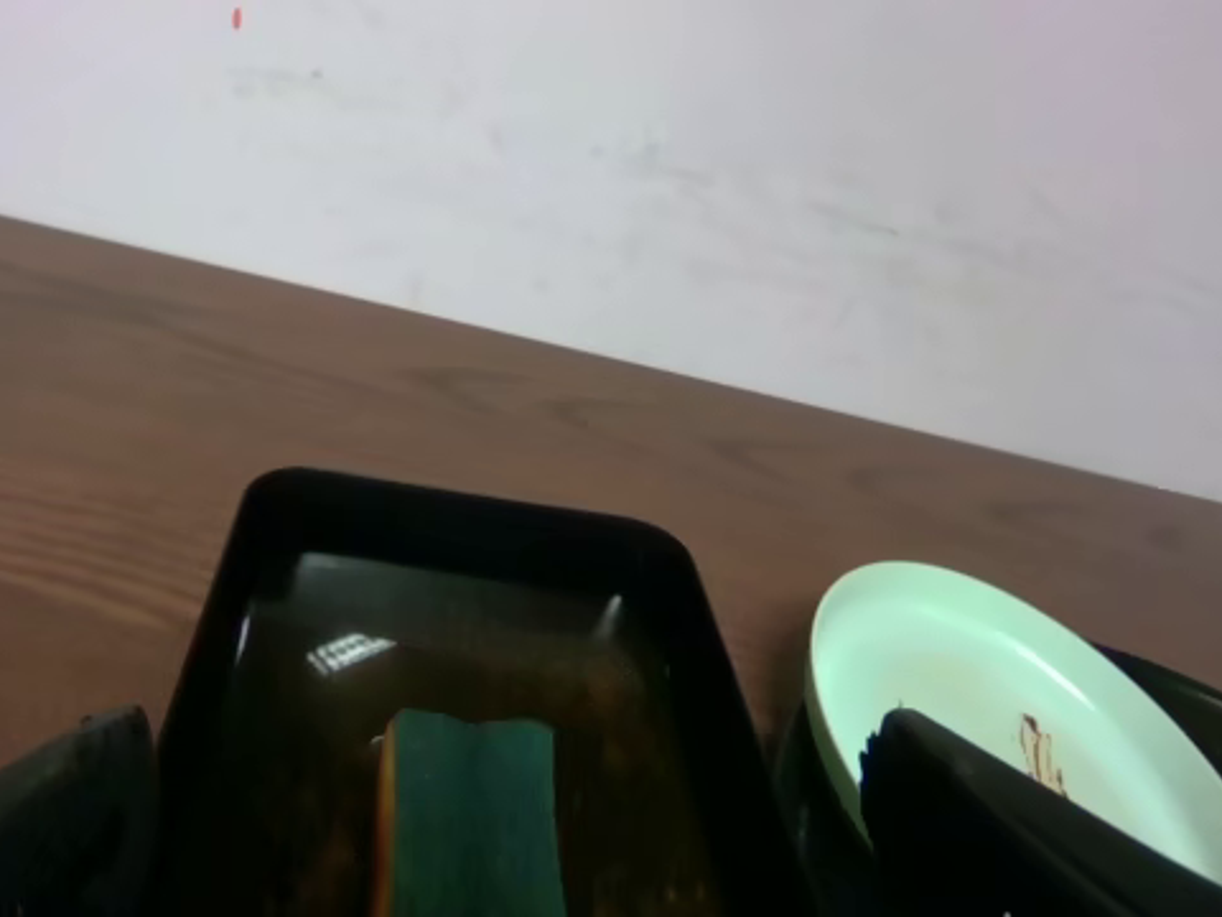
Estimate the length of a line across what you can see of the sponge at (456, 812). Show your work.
Actual size ~ 4.9 cm
Endpoints: (390, 812), (553, 812)
Size in pixels = 553 - 390 = 163 px
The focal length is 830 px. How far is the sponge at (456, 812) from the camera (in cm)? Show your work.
Distance = focal length * actual size / size in pixels = 830 * 4.9 / 163 = 25.0 cm
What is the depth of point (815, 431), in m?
0.592
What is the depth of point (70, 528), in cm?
34.1
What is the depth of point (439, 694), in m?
0.309
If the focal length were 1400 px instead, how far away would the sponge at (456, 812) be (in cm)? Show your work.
Distance = focal length * actual size / size in pixels = 1400 * 4.9 / 163 = 42.1 cm
